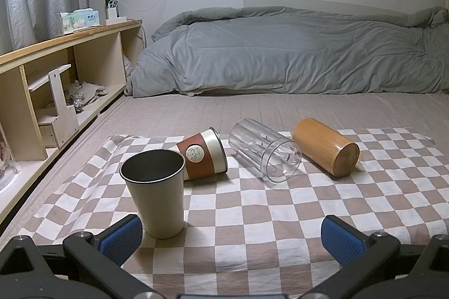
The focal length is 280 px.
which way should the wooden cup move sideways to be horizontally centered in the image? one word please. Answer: left
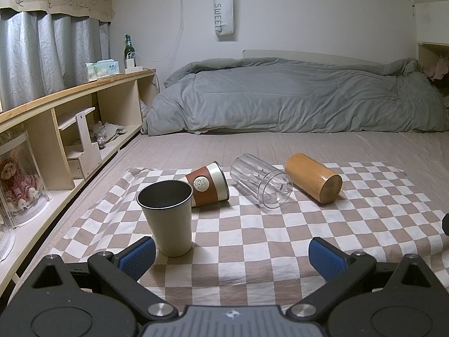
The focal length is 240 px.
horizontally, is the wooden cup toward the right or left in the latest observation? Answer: right
